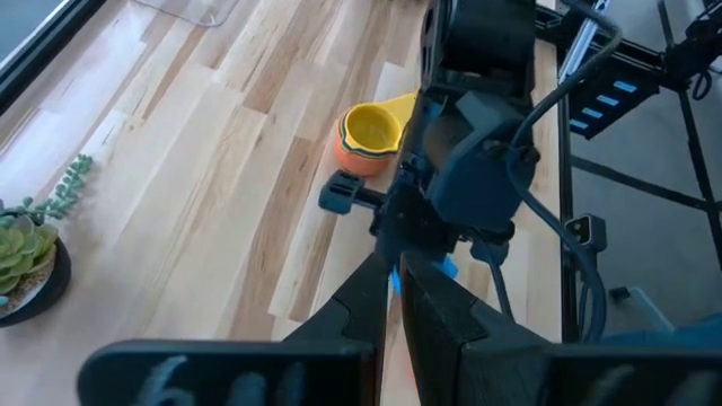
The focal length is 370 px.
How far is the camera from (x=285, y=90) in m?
0.526

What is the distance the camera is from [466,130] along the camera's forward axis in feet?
0.731

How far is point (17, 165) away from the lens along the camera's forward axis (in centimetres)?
40.0

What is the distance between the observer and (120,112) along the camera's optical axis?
1.490 feet

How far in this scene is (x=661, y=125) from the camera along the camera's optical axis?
215.5 centimetres

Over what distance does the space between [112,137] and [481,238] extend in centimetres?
43.8

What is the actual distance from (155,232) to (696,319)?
7.089ft

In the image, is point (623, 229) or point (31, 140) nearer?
point (31, 140)

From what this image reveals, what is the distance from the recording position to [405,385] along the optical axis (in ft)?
1.308

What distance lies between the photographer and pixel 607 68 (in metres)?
0.729

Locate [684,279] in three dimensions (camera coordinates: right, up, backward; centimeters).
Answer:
(151.2, -34.2, -170.5)

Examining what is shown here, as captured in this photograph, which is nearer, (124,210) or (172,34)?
(124,210)

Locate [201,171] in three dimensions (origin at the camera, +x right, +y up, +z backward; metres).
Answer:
(-0.198, 0.042, -0.447)

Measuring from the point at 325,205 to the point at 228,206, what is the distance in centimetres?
15.3

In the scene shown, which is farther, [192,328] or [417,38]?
[417,38]

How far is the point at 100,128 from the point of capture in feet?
1.444

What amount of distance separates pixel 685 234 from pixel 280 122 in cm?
220.3

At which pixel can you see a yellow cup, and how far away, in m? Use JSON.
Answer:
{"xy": [370, 128], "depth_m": 0.477}
